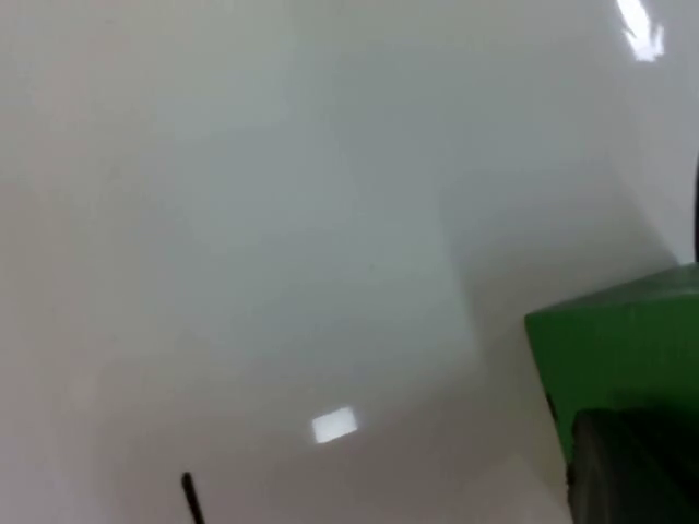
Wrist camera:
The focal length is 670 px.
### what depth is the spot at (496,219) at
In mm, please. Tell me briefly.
Close to 154 millimeters.

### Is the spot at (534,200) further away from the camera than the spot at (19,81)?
yep

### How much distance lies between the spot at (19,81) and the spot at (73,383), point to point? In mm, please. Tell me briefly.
57 millimeters

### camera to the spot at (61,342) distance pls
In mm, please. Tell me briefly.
Roughly 120 millimeters.

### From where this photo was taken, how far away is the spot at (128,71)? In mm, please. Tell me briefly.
It's 132 millimeters away.

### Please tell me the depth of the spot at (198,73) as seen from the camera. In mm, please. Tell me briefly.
Depth: 136 millimeters.

